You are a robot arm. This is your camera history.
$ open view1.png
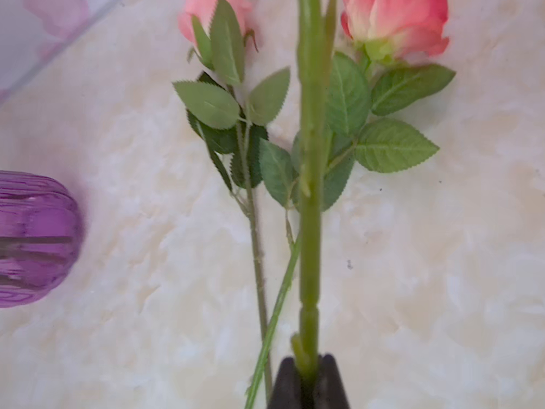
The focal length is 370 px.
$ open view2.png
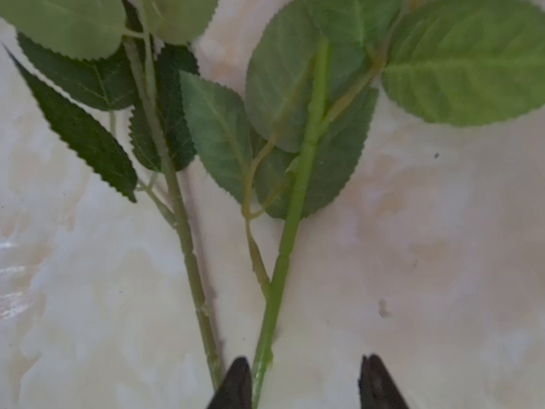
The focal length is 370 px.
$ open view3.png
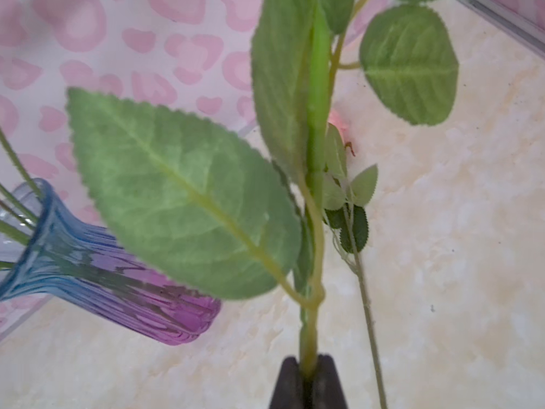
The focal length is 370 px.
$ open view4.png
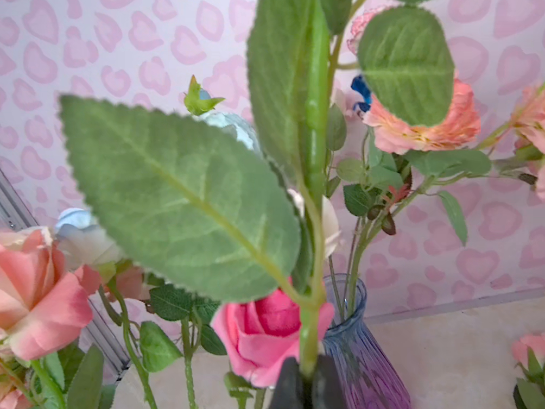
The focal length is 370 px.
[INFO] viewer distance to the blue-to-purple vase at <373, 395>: 49.9 centimeters
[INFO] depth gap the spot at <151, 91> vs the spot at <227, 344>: 51.7 centimeters
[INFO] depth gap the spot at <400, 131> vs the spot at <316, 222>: 17.5 centimeters
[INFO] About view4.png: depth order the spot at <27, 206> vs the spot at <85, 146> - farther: the spot at <27, 206>
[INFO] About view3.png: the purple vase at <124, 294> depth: 37.7 centimeters
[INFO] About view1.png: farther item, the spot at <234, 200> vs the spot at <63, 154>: the spot at <63, 154>
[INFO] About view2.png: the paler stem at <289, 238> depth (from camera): 12.5 centimeters
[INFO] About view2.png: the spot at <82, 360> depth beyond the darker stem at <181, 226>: 2.6 centimeters
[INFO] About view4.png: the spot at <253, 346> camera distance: 16.1 centimeters
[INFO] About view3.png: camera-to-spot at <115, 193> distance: 6.9 centimeters
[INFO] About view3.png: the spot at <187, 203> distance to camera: 7.1 centimeters
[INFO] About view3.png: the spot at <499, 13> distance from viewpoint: 42.4 centimeters
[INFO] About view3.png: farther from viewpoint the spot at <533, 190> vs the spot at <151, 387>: the spot at <151, 387>
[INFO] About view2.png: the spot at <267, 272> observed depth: 13.9 centimeters
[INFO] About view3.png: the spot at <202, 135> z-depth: 7.0 centimeters
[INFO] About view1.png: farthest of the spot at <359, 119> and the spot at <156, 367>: the spot at <156, 367>
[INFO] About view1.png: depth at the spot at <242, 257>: 27.8 centimeters
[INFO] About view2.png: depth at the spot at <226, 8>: 14.0 centimeters
